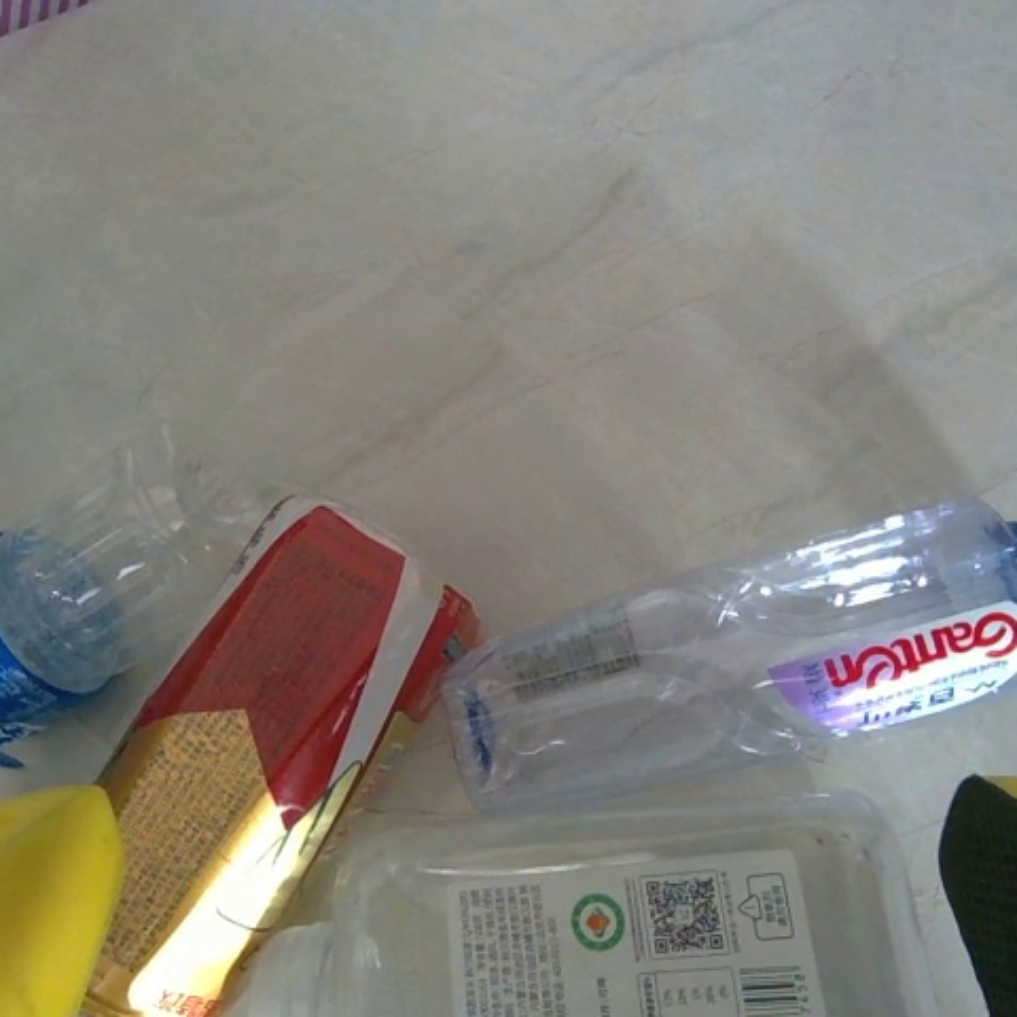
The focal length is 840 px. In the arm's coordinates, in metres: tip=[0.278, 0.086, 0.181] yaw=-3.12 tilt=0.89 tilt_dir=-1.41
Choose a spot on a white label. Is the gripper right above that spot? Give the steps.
White label: pixel (681, 937)
Going straight down, the gripper lands at: (618, 854)
Error right in the image ≈ 0.013 m
Error up in the image ≈ -0.017 m
Image right, in the arm's axes = (cos(yaw), sin(yaw)) = (cos(-3.12), sin(-3.12)) = (-1.000, -0.022)
Image up, in the arm's axes = (-sin(yaw), cos(yaw)) = (0.022, -1.000)
Move = error right * image right + error up * image up = 0.013 * (-1.000, -0.022) + (-0.017) * (0.022, -1.000) = (-0.013, 0.017) m
New position = tip + move = (0.278, 0.086) + (-0.013, 0.017) = (0.265, 0.103) m
Distance to move = sqrt((-0.013)^2 + 0.017^2) = 0.021 m
Lined up (within 0.02 m)? 0.021 >= 0.02, so no
